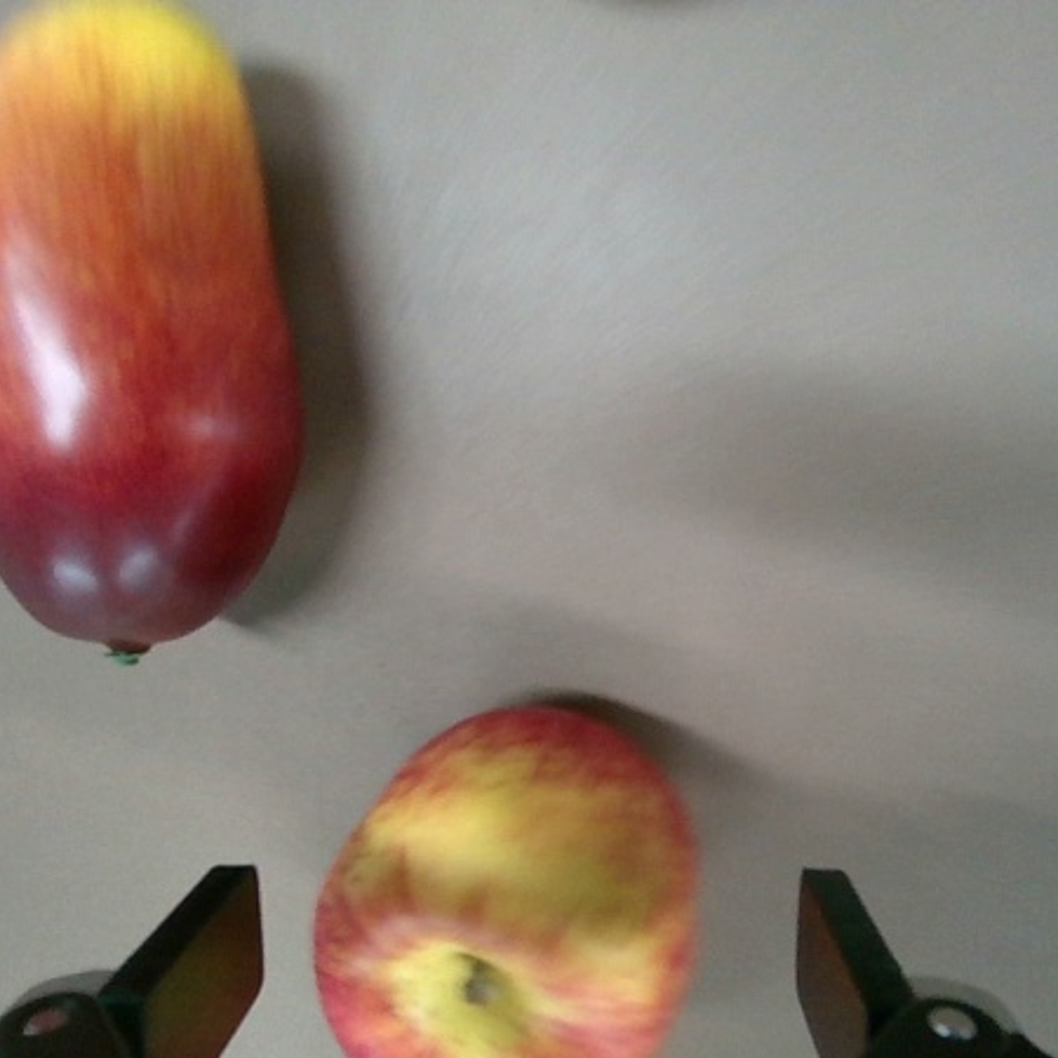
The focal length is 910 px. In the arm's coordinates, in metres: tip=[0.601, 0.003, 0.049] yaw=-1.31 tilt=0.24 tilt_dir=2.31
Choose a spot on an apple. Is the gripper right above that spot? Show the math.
Apple: at (511, 918)
Where the gripper would land: (528, 918)
Gap right in the image: about 0.001 m
Gap up in the image: about 0.009 m
Image right, in the arm's axes = (cos(yaw), sin(yaw)) = (cos(-1.31), sin(-1.31)) = (0.258, -0.966)
Image up, in the arm's axes = (-sin(yaw), cos(yaw)) = (0.966, 0.258)
Move = gap right * image right + gap up * image up = 0.001 * (0.258, -0.966) + 0.009 * (0.966, 0.258) = (0.009, 0.001) m
New position = tip + move = (0.601, 0.003) + (0.009, 0.001) = (0.610, 0.004) m
Length of the move = sqrt(0.009^2 + 0.001^2) = 0.009 m
Lined up (within 0.02 m)? 0.009 < 0.02, so yes
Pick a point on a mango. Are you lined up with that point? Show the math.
Mango: at (109, 330)
Where the gripper would land: (528, 918)
Gap right in the image: about -0.069 m
Gap up in the image: about 0.105 m
Image right, in the arm's axes = (cos(yaw), sin(yaw)) = (cos(-1.31), sin(-1.31)) = (0.258, -0.966)
Image up, in the arm's axes = (-sin(yaw), cos(yaw)) = (0.966, 0.258)
Move = gap right * image right + gap up * image up = -0.069 * (0.258, -0.966) + 0.105 * (0.966, 0.258) = (0.084, 0.094) m
New position = tip + move = (0.601, 0.003) + (0.084, 0.094) = (0.685, 0.097) m
Length of the move = sqrt(0.084^2 + 0.094^2) = 0.126 m
Lined up (within 0.02 m)? 0.126 >= 0.02, so no
